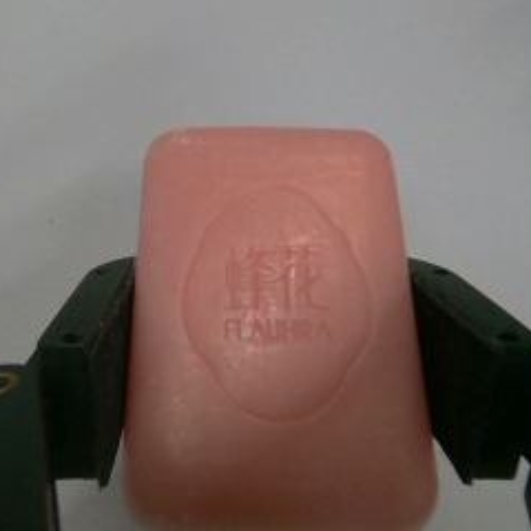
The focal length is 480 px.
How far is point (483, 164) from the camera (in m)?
0.159
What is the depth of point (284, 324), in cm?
7.4
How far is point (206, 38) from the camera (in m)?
0.172
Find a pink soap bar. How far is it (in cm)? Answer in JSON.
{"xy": [277, 439], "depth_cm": 7.1}
